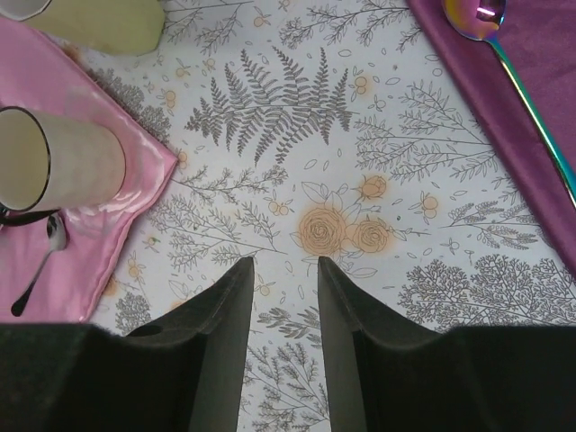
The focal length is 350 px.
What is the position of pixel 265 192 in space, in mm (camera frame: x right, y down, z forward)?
(-20, -25, 315)

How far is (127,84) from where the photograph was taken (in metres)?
0.36

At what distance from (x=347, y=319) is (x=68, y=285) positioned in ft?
1.34

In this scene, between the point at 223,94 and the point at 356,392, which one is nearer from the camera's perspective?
the point at 356,392

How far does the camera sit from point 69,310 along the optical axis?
1.293 ft

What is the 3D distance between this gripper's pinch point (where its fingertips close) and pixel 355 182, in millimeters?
157

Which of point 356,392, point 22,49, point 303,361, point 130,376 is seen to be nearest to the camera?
point 130,376

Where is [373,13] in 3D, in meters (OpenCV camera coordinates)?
(0.066, -0.160, 0.271)

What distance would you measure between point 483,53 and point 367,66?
0.266 feet

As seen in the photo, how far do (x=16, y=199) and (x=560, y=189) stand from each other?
0.43 meters

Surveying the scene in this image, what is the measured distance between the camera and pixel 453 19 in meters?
0.24

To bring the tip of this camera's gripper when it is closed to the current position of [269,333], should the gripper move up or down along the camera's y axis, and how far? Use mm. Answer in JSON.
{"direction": "down", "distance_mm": 86}

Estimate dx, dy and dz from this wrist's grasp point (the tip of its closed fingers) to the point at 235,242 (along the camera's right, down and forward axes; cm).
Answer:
(-4.8, 0.2, 18.0)

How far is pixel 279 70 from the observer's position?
0.986ft

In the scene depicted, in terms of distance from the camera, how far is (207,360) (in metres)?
0.07

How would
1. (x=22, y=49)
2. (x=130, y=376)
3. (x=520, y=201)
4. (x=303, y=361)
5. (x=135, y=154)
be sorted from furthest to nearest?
(x=22, y=49)
(x=135, y=154)
(x=303, y=361)
(x=520, y=201)
(x=130, y=376)

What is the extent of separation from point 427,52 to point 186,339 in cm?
27.4

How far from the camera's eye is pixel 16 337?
0.109 feet

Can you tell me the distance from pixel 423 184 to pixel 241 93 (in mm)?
174

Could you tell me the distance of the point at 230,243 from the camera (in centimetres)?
33.1

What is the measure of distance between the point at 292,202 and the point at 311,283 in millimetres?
72

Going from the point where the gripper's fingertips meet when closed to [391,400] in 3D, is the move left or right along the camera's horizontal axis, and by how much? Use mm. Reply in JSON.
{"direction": "right", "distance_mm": 18}

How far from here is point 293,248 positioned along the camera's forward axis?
0.31 metres

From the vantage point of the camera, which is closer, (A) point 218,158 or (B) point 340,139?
(B) point 340,139

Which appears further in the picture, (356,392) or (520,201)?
(520,201)

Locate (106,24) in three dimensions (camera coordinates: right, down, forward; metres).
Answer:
(-0.144, -0.155, 0.277)

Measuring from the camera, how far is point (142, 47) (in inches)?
12.82
